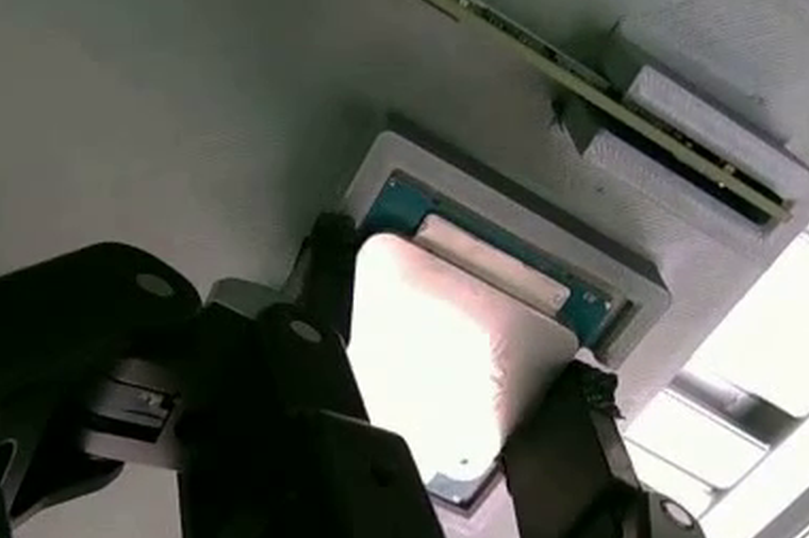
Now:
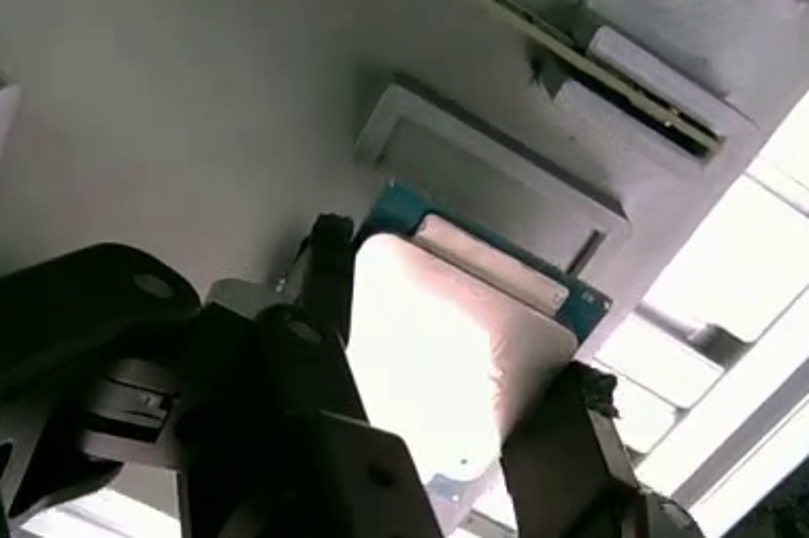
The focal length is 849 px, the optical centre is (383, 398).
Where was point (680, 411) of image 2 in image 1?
[716, 492]
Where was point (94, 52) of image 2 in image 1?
[28, 89]
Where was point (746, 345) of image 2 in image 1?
[795, 421]
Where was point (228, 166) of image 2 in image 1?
[192, 222]
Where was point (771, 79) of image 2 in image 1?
out of view
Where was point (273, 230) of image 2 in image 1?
hidden
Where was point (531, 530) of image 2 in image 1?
on the gripper
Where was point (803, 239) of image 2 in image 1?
out of view
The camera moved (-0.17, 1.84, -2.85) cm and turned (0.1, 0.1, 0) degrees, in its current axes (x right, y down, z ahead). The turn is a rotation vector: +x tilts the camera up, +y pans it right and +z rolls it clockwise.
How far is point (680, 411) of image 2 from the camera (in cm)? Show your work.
Same point in image 1: (716, 492)
Lens distortion: small
Corrected for the turn = (716, 492) rotated by (-0.1, -0.1, 0) degrees = (714, 493)
Shift in y = 493 - 411 = 82 px
Pixels from centre = 493 - 398 = 95 px
Depth = (focal length × move down - pixels from centre × move ahead) / shift = (849 × 1.84 - 95 × (-2.85)) / 82 = (1562.16 - (-270.75)) / 82 = 1832.91 / 82 = 22.4 cm
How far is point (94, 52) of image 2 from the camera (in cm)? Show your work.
Same point in image 1: (28, 89)
Lens distortion: small
Corrected for the turn = (28, 89) rotated by (-0.1, -0.1, 0) degrees = (26, 90)
Shift in x = 26 - 94 = -68 px
Pixels from centre = 26 - 383 = -357 px
Depth = (focal length × move right - pixels from centre × move ahead) / shift = (849 × (-0.17) - (-357) × (-2.85)) / (-68) = (-144.33 - 1017.45) / (-68) = -1161.78 / (-68) = 17.1 cm
